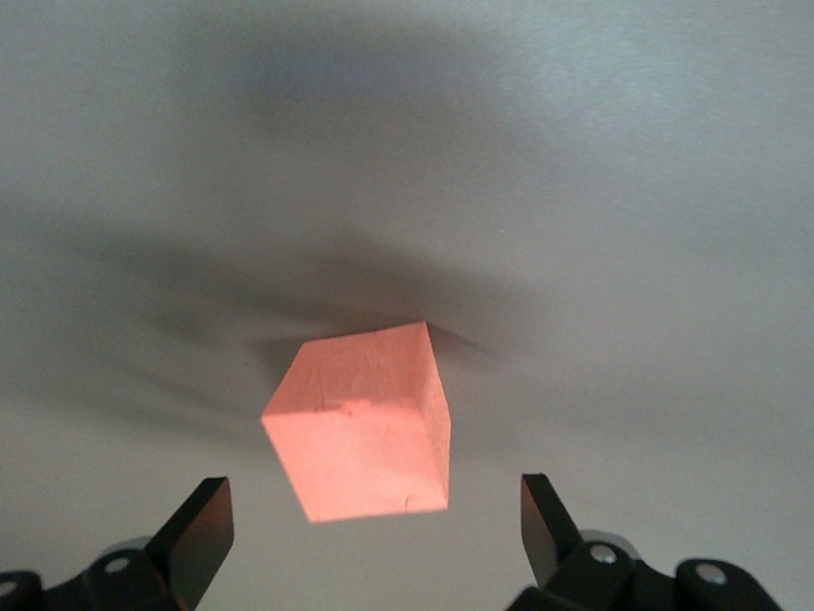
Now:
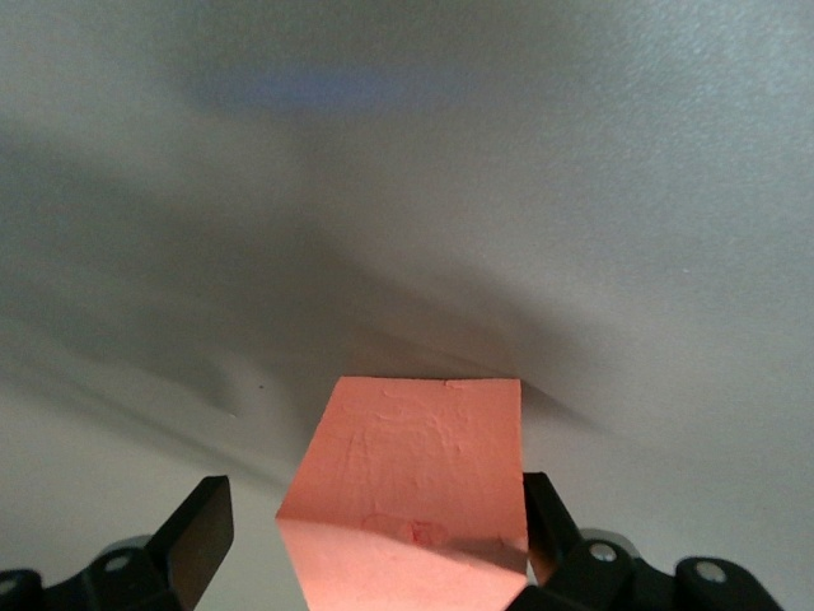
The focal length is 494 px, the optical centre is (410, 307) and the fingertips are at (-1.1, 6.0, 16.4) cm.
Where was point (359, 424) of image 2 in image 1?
[315, 363]
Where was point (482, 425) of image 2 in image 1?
[396, 349]
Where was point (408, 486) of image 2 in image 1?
[346, 387]
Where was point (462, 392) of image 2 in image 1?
[385, 335]
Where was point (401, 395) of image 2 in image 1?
[344, 344]
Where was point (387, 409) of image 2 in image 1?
[334, 353]
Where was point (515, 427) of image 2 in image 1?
[418, 346]
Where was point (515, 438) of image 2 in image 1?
[417, 352]
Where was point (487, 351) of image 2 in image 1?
[400, 305]
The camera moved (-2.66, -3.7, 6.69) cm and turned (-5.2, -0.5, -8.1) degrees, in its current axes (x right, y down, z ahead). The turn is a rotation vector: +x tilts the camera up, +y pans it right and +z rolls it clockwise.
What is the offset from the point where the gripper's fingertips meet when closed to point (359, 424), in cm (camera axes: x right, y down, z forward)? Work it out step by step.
Match in image 1: (315, 363)
Lens distortion: small
Without the rotation = (315, 363) rotated by (5.2, 0.5, 8.1) degrees = (316, 305)
Shift in y = 305 - 424 = -119 px
Pixels from centre = 305 - 307 = -2 px
Depth = (focal length * move down - pixels from centre * move ahead) / shift = (494 * (-3.7) - (-2) * 6.69) / (-119) = (-1827.8 - (-13.38)) / (-119) = -1814.42 / (-119) = 15.2 cm
Right of the camera = (x - centre x) * depth / focal length = (359 - 410) * 15.2 / 494 = -1.6 cm
Down from the camera = (y - centre y) * depth / focal length = (424 - 307) * 15.2 / 494 = 3.6 cm
From the fingertips = (right, down, depth) - fingertips = (-1.6, 3.6, 15.2) - (-1.1, 6.0, 16.4) = (-0.5, -2.4, -1.2) cm
Would the fingertips close on that exact spot? no
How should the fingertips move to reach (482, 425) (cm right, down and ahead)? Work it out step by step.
Match in image 1: (396, 349)
Lens distortion: small
Without the rotation = (396, 349) rotated by (5.2, 0.5, 8.1) degrees = (398, 302)
Shift in y = 302 - 425 = -123 px
Pixels from centre = 302 - 307 = -5 px
Depth = (focal length * move down - pixels from centre * move ahead) / shift = (494 * (-3.7) - (-5) * 6.69) / (-123) = (-1827.8 - (-33.45)) / (-123) = -1794.35 / (-123) = 14.6 cm
Right of the camera = (x - centre x) * depth / focal length = (482 - 410) * 14.6 / 494 = 2.1 cm
Down from the camera = (y - centre y) * depth / focal length = (425 - 307) * 14.6 / 494 = 3.5 cm
From the fingertips = (right, down, depth) - fingertips = (2.1, 3.5, 14.6) - (-1.1, 6.0, 16.4) = (3.2, -2.5, -1.8) cm
Would the fingertips close on that exact spot? no
